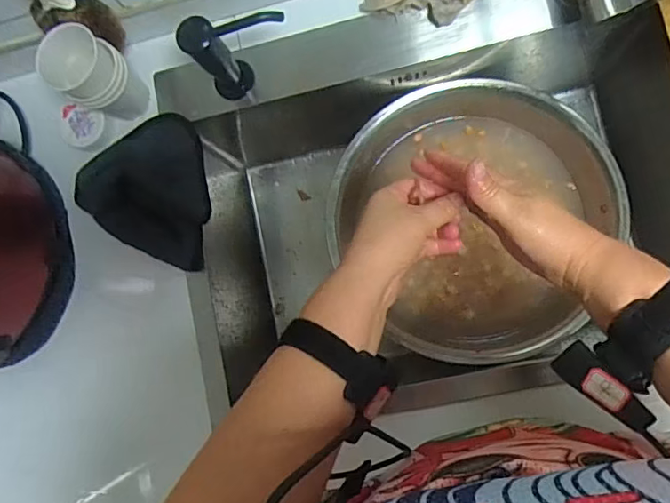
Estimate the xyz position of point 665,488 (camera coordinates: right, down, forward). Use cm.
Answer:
(12.1, 8.6, 19.2)

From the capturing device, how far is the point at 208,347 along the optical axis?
0.59 metres

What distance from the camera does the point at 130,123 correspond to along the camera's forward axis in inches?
24.44

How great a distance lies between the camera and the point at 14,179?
1.784ft

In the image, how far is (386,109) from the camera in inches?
25.46

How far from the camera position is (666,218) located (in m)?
0.64

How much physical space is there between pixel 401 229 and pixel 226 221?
13.55 inches

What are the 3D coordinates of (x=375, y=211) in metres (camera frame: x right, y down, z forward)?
(0.032, -0.032, 0.414)

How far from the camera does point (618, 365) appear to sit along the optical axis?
36.3 centimetres

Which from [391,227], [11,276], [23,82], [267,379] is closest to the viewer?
[267,379]

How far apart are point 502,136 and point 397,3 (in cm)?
22.2

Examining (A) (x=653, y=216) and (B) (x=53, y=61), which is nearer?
(B) (x=53, y=61)

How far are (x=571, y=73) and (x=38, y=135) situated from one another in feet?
2.31

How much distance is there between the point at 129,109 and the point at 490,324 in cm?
50.4

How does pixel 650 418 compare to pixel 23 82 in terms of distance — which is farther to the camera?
pixel 23 82

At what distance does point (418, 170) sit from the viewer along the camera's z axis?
1.531ft

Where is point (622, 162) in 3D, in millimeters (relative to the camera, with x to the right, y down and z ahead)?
(384, -119, 703)

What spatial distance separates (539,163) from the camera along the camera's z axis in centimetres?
68.2

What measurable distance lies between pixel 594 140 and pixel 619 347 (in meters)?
0.33

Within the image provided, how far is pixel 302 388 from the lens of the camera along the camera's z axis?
1.111 feet

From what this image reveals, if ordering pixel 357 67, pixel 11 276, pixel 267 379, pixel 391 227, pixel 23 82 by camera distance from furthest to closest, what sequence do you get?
pixel 357 67 → pixel 23 82 → pixel 11 276 → pixel 391 227 → pixel 267 379

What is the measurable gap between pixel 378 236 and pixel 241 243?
0.36m
